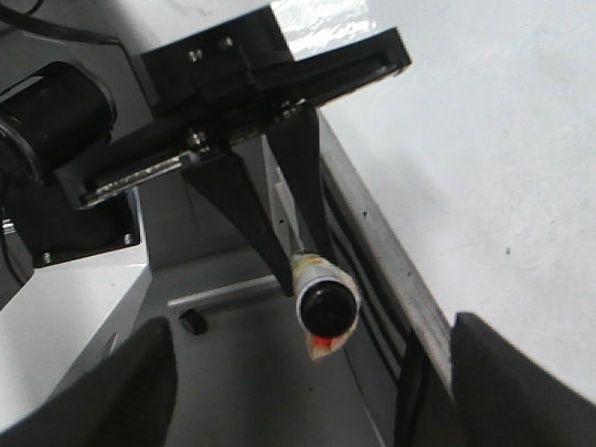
How far does the spot at pixel x=23, y=430 lie from the point of view of this shot? Measure in mm.
about 77 millimeters
How distant is the spot at pixel x=23, y=430 from the spot at pixel x=135, y=446? Measure in mm.
about 22 millimeters
I need to know: is the spot at pixel x=329, y=129 nearer the camera than the spot at pixel x=135, y=446 is? Return a boolean.
false
Looking at this photo, what's the depth of the spot at pixel x=445, y=121? Measure in mm.
about 348 millimeters
Could you estimate how far the spot at pixel x=376, y=30 is from the camera? Measure in mm.
about 438 millimeters
